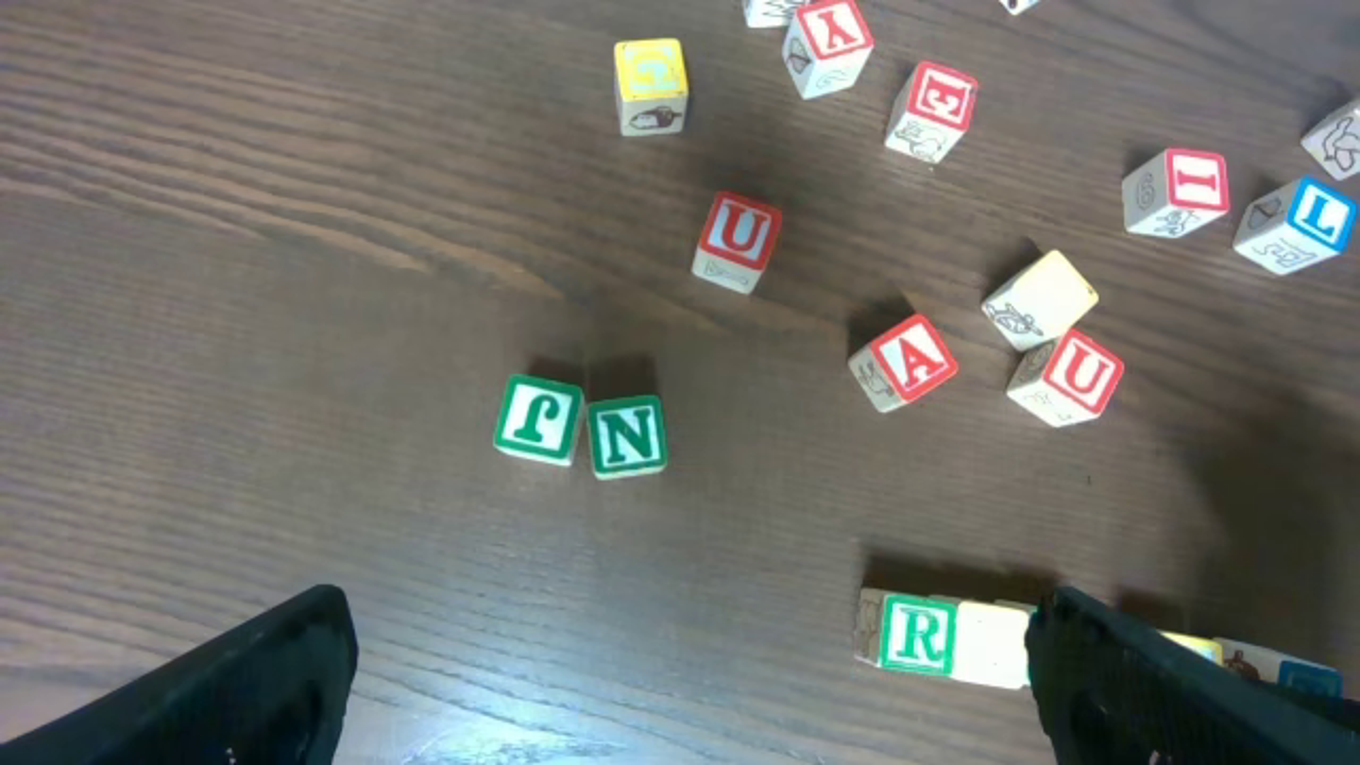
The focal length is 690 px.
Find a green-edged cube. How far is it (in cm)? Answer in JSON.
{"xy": [908, 625], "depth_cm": 26.9}
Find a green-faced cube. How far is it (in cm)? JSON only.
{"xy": [540, 406], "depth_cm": 27.3}
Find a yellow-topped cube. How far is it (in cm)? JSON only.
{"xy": [649, 75], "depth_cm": 30.6}
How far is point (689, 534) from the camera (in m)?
0.298
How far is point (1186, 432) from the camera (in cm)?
32.8
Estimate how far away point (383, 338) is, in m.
0.303
